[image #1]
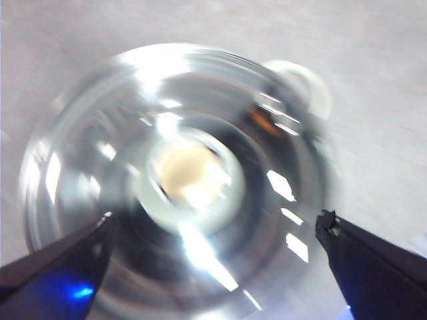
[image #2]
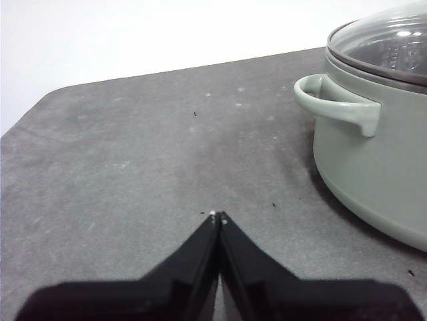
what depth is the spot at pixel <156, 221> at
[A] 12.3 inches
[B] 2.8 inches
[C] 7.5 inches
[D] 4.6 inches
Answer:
A
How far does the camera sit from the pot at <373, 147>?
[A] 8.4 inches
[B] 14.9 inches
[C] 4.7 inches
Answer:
A
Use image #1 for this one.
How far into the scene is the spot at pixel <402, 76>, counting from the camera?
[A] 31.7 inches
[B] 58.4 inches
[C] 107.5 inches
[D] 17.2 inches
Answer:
D
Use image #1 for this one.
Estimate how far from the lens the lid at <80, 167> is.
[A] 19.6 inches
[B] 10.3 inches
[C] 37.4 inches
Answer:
B
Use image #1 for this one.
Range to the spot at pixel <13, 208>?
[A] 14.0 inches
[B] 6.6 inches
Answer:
A
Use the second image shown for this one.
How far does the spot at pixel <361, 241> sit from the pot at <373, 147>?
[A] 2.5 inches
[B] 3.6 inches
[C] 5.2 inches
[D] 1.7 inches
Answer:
B
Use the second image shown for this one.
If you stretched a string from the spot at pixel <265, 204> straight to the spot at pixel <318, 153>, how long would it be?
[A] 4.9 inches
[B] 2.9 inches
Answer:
B
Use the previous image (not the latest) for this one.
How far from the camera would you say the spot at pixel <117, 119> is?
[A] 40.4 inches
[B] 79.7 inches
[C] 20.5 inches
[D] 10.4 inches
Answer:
D
